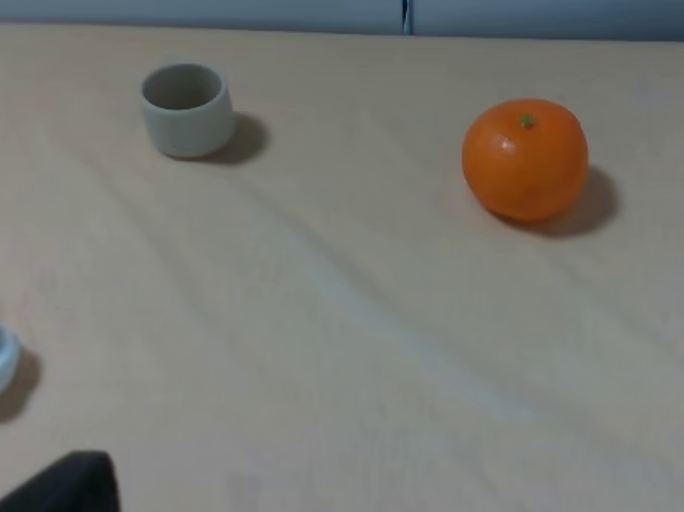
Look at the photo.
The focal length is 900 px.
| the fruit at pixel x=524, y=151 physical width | 2.9 inches |
